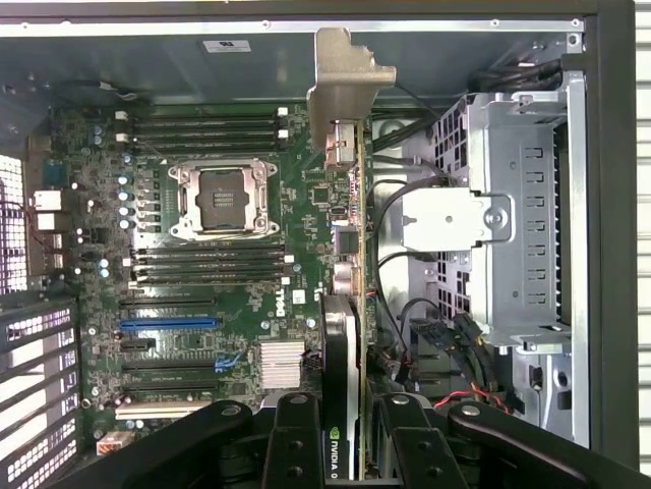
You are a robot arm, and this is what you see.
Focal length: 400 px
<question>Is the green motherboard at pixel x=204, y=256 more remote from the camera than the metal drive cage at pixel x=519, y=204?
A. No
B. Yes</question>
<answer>B. Yes</answer>
